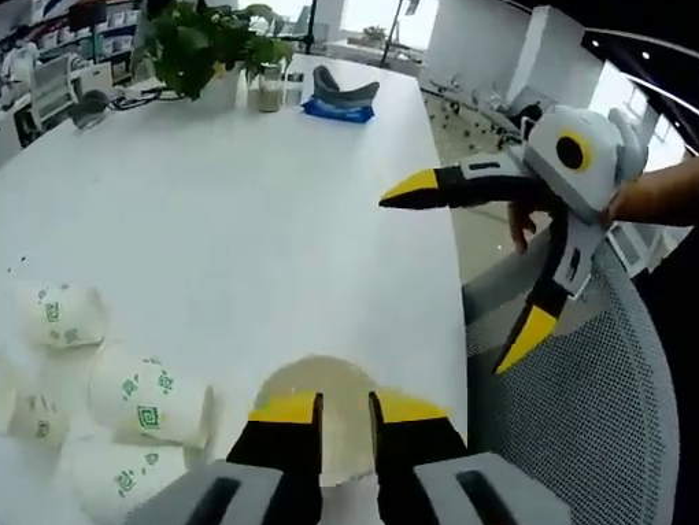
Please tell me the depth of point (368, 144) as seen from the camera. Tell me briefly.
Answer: From the lens, point (368, 144) is about 57.8 cm away.
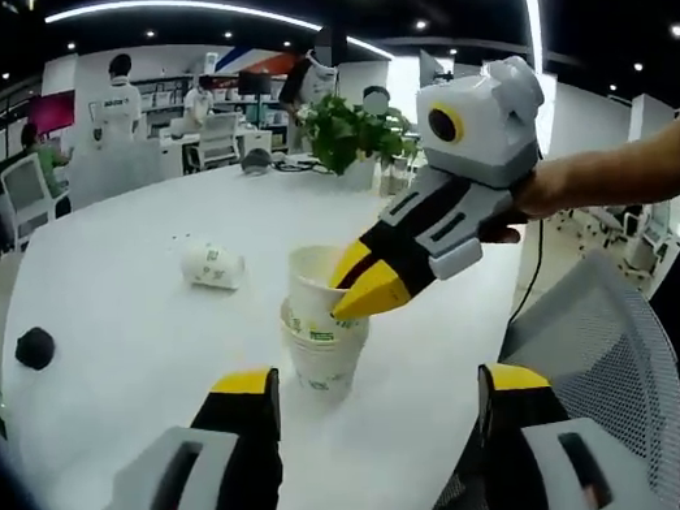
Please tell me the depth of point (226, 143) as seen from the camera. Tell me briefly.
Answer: From the lens, point (226, 143) is about 269.3 cm away.
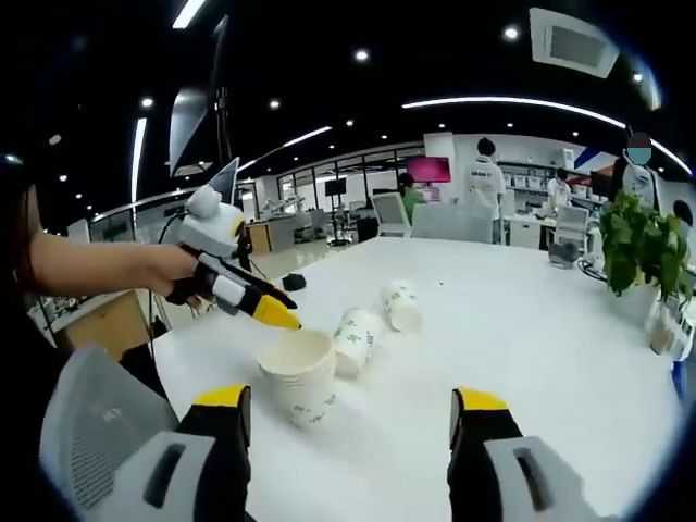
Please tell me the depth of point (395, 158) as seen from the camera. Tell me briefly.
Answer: From the lens, point (395, 158) is about 493.4 cm away.
